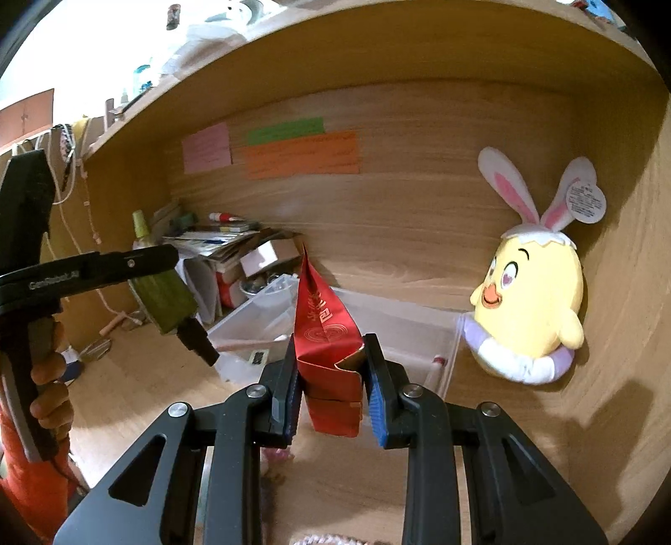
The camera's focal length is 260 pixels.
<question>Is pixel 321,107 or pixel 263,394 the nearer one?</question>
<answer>Pixel 263,394 sits closer.</answer>
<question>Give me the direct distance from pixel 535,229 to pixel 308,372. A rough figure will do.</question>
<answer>That's roughly 274 mm.</answer>
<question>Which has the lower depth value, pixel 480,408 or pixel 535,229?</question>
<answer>Pixel 480,408 is nearer.</answer>
